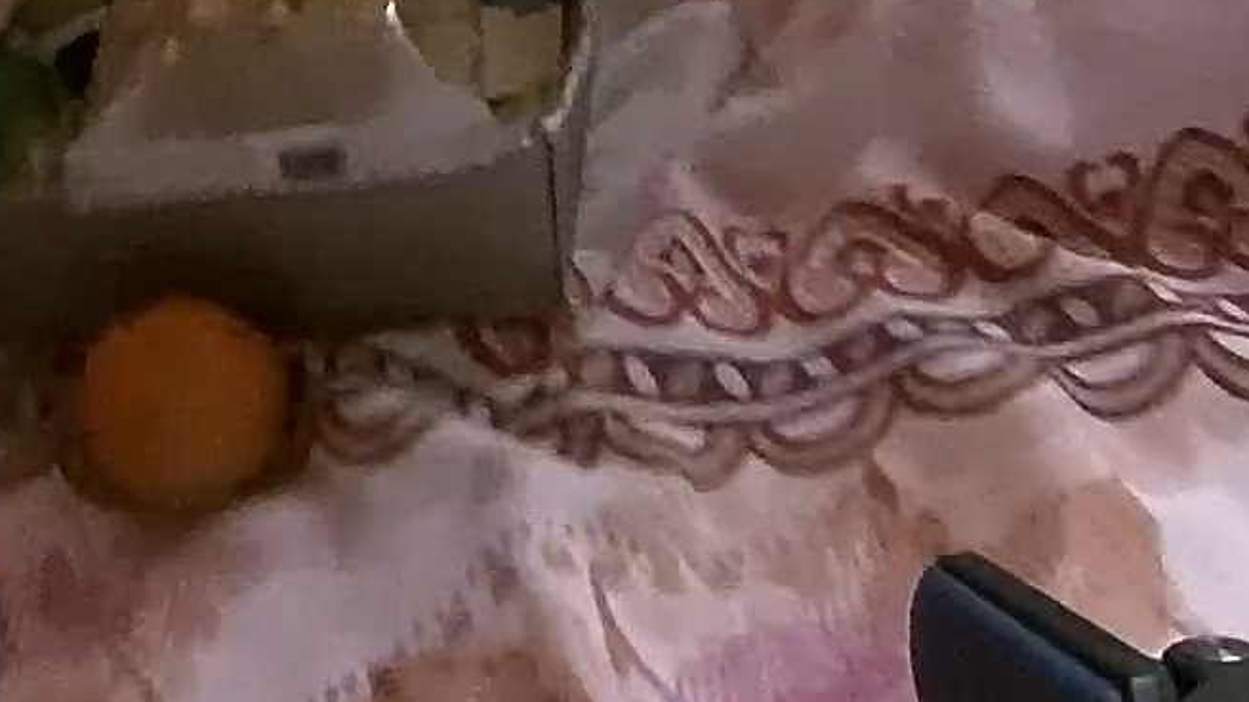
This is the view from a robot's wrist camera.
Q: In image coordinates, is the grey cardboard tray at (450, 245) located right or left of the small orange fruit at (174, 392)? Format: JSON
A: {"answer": "right"}
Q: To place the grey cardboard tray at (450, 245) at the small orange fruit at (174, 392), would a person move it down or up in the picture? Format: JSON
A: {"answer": "down"}
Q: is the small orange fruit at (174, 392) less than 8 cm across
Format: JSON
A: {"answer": true}
